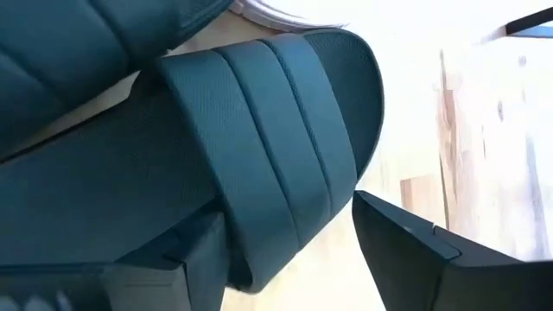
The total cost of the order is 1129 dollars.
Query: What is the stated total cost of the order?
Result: The total cost of the order is 1129 dollars.
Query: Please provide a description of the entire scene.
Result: A dark slide sandal with a broad, ribbed strap occupies much of the view, and part of a similar one appears at the upper left. Part of a pale object is visible at the top, and the brightly lit surface beneath has a light wood appearance. Dark gripper jaws extend into the view from the lower edge.
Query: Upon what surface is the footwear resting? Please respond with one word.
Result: Floor
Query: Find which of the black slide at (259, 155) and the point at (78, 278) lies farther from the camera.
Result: the black slide at (259, 155)
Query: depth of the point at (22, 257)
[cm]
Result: about 9.2 cm
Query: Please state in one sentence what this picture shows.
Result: The picture shows a close view of dark slide sandals, with the dark jaws of a gripper at the lower edge.
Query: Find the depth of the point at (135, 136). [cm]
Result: about 9.9 cm
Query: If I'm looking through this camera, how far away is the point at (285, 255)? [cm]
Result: about 10.3 cm
